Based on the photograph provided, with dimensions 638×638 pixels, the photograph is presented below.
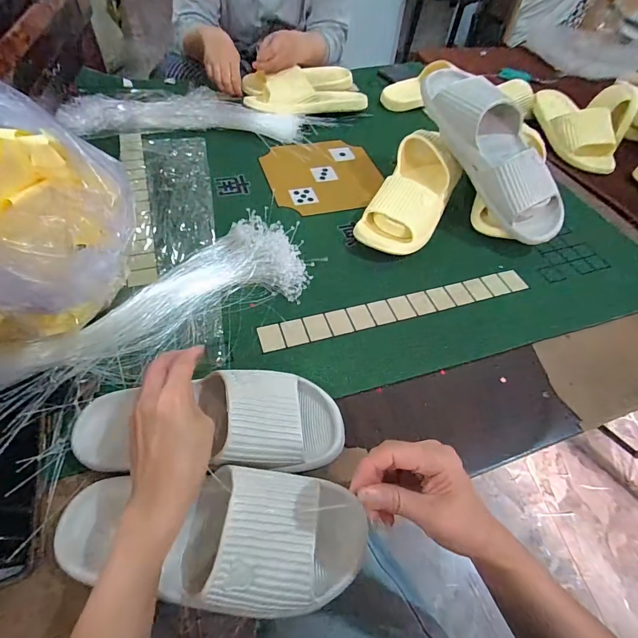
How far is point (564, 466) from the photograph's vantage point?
3.067 feet

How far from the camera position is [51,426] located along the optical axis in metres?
0.383

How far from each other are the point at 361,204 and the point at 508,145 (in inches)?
9.56

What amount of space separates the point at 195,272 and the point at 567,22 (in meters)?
1.608

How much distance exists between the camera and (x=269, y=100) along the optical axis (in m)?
0.778

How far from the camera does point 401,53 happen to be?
2.355m

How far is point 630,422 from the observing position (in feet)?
3.409

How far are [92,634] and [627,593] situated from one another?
3.427 feet

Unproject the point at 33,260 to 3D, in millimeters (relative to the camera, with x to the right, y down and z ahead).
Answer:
(-235, -48, 308)

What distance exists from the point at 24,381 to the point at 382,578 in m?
0.454

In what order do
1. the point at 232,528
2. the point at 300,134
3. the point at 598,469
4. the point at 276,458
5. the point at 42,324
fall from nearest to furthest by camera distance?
the point at 232,528
the point at 276,458
the point at 42,324
the point at 300,134
the point at 598,469

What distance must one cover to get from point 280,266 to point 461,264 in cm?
28.4

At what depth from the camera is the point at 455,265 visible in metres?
0.584

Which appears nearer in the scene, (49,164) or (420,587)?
(49,164)

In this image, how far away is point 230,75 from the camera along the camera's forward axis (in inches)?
31.91

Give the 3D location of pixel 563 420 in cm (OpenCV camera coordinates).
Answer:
(28.5, 11.8, 43.5)

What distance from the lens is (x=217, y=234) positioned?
584 mm

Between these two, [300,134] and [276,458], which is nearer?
[276,458]

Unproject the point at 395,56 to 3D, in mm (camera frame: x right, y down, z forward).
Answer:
(484, -1665, 2377)

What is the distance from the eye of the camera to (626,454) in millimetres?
982

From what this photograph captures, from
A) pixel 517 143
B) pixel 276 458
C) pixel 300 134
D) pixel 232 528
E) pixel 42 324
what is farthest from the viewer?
pixel 300 134

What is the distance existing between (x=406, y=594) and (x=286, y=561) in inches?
8.63
